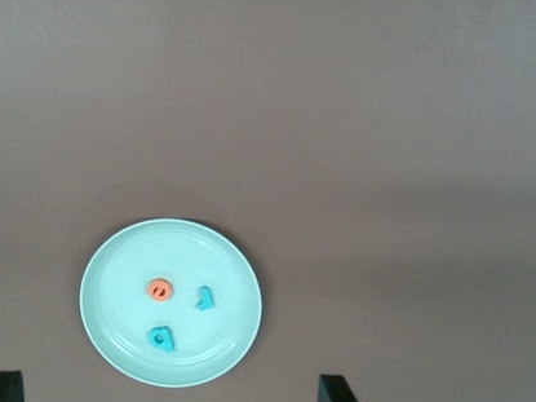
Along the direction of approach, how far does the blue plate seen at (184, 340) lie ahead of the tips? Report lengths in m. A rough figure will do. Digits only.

0.40

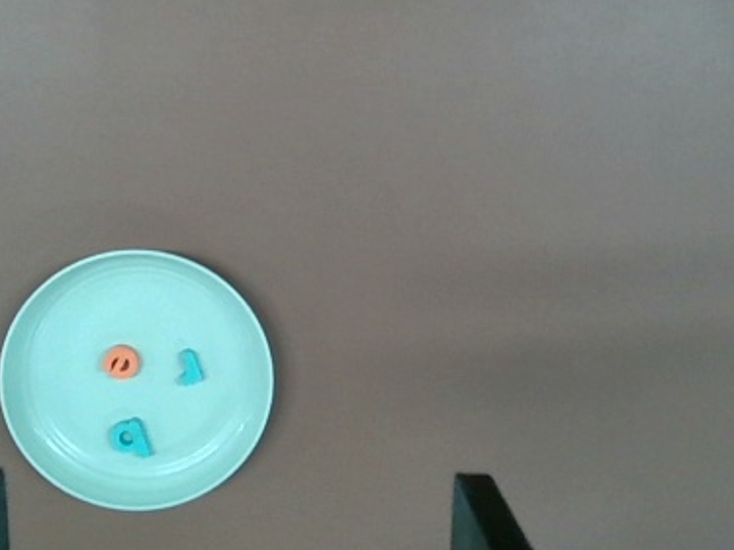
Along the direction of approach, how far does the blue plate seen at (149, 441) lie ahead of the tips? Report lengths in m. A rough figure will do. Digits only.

0.40

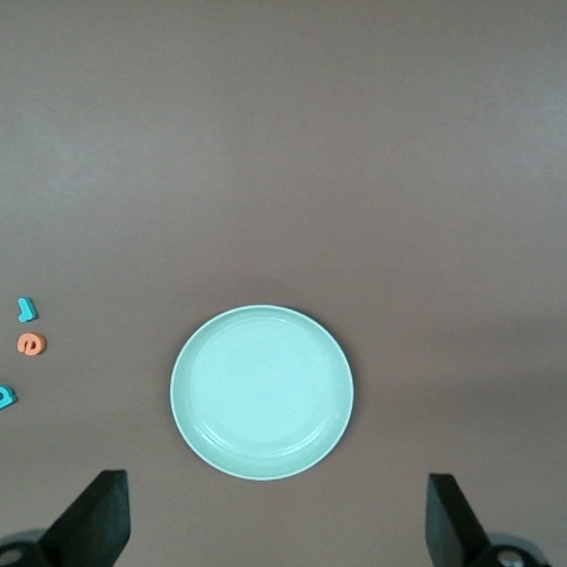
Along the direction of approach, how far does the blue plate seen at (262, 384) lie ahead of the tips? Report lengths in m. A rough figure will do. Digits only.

0.40

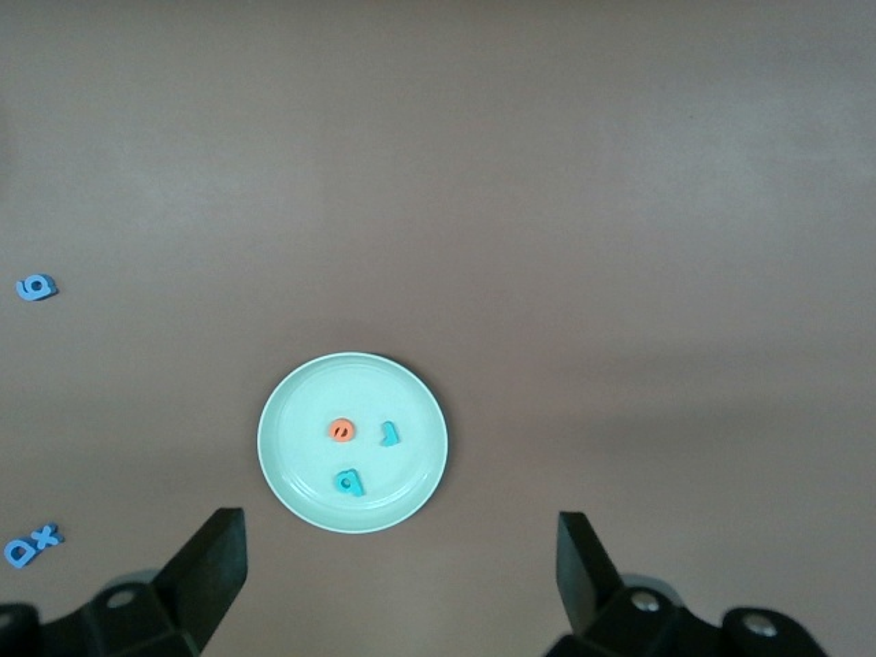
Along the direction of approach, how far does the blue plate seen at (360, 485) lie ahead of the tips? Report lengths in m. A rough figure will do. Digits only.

0.40

